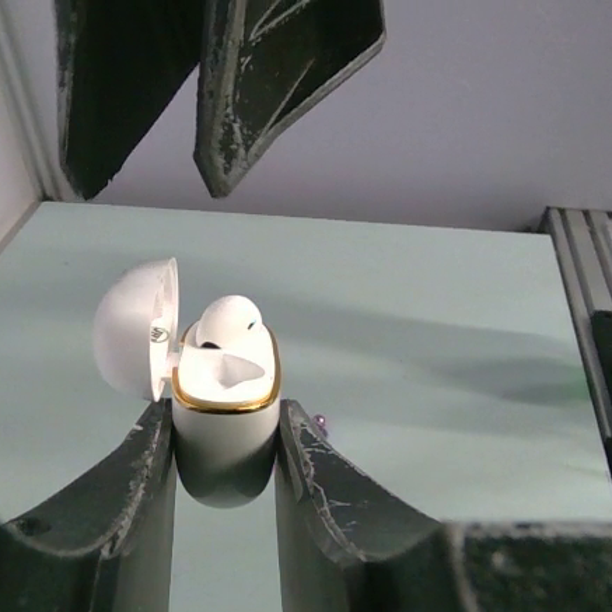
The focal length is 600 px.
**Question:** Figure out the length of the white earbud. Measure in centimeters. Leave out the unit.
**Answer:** 1.6

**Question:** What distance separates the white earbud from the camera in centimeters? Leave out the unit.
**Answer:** 13.8

